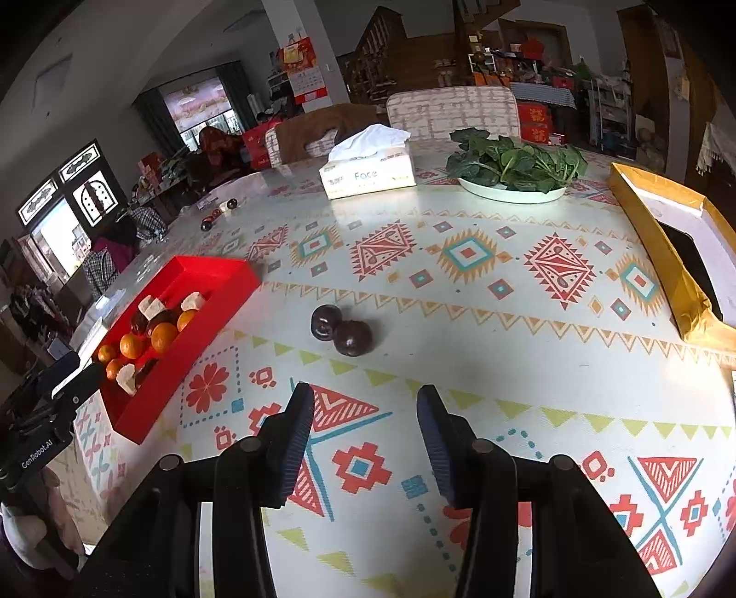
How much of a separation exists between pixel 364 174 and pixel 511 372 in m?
0.339

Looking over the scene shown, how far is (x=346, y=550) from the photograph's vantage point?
0.117 meters

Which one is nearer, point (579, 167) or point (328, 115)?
point (579, 167)

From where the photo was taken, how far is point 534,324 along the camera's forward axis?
18.1 cm

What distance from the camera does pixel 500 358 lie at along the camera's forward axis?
173 mm

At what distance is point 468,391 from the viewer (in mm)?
165

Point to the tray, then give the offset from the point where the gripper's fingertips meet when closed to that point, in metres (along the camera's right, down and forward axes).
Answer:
(151, 414), offset (-0.212, 0.059, 0.081)

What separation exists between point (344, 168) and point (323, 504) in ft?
1.333

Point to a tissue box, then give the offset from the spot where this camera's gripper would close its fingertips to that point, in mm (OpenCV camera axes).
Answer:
[368, 173], offset (5, -247, 245)

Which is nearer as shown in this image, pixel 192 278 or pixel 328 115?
pixel 192 278

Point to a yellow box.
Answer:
(667, 257)

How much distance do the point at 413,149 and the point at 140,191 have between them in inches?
191.46

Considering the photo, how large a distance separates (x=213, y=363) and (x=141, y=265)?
608mm

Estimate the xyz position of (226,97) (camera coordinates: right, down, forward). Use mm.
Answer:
(-3038, -4855, 4256)

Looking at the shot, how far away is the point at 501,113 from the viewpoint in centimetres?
59.6

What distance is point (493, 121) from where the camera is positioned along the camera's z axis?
0.622m

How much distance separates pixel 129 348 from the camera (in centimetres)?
27.1

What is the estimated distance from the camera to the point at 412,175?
368mm

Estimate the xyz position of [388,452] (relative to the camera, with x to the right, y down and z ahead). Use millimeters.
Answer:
(14, 80, 153)

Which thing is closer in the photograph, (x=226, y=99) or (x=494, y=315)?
(x=494, y=315)
